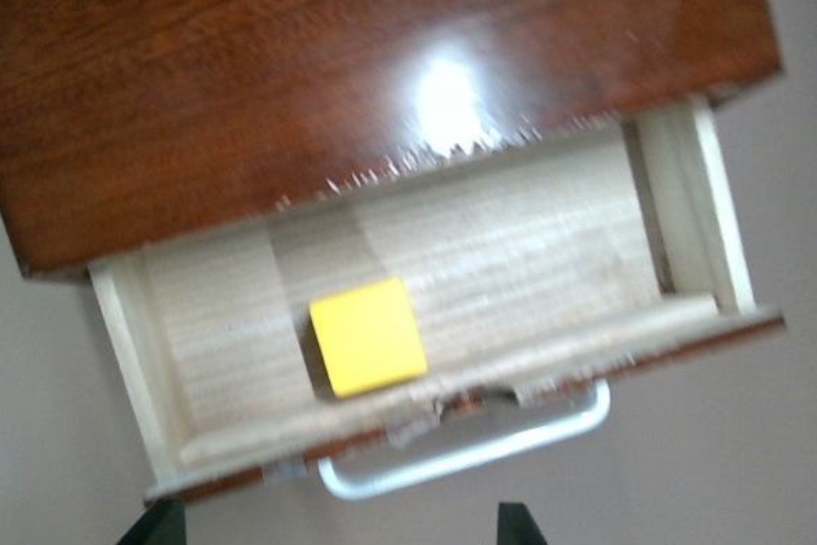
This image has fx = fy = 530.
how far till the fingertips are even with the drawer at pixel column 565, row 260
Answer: 6.5 inches ahead.
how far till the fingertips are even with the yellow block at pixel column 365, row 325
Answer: 4.3 inches ahead.
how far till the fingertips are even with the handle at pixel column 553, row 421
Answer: 5.2 inches ahead.
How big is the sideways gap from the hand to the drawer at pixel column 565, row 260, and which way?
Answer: That's 4.9 inches to the right.
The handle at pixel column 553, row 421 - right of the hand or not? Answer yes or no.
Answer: Yes
